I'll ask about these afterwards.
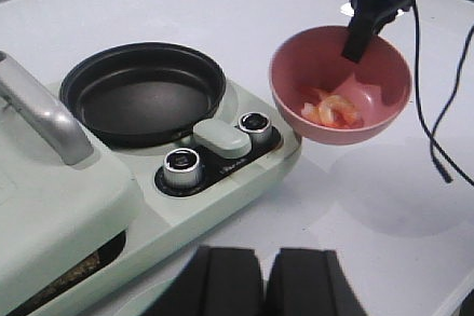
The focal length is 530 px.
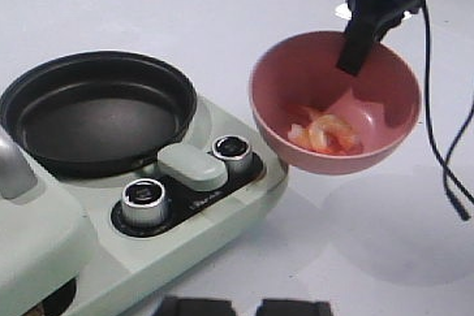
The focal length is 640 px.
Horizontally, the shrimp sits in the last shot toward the right.
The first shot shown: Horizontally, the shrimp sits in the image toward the right.
